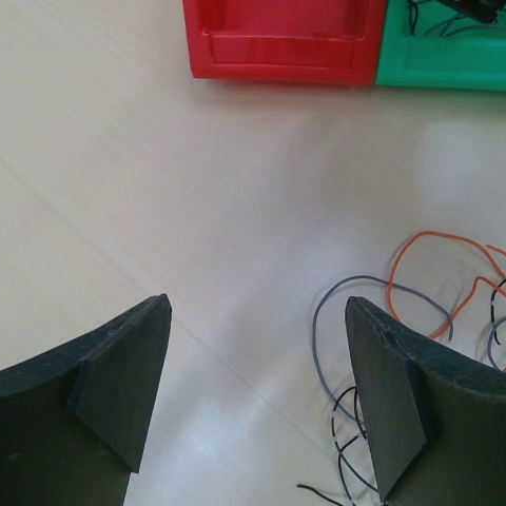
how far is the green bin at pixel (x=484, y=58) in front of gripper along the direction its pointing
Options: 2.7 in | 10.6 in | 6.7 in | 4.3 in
6.7 in
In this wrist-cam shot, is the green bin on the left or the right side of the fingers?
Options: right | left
right
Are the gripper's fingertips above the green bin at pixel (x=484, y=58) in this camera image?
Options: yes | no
no
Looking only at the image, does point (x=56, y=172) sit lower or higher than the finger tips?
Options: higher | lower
higher
